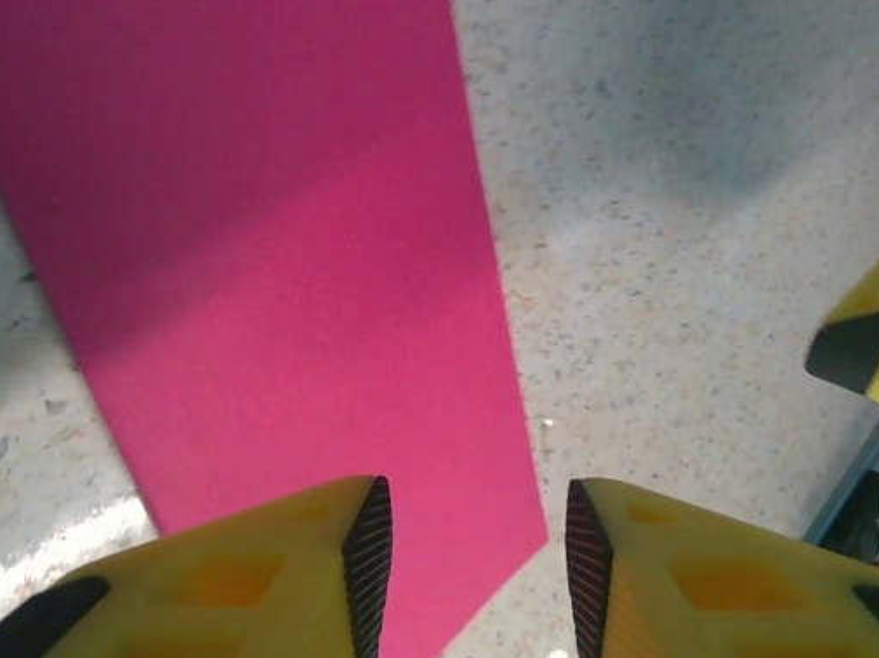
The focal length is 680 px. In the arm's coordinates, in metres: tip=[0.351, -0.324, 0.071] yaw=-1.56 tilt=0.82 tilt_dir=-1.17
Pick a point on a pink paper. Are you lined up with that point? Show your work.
Pink paper: pixel (193, 49)
Where the gripper would land if it went straight down: (271, 393)
Error right in the picture ≈ -0.010 m
Error up in the picture ≈ 0.065 m
Picture right, in the arm's axes = (cos(yaw), sin(yaw)) = (cos(-1.56), sin(-1.56)) = (0.011, -1.000)
Picture up, in the arm's axes = (-sin(yaw), cos(yaw)) = (1.000, 0.011)
Move = error right × picture right + error up × picture up = -0.010 × (0.011, -1.000) + 0.065 × (1.000, 0.011) = (0.065, 0.011) m
Goal = tip + move = (0.351, -0.324) + (0.065, 0.011) = (0.416, -0.313) m
Distance to move = √(0.065² + 0.011²) = 0.066 m
Lined up (within 0.02 m)? 0.066 ≥ 0.02, so no
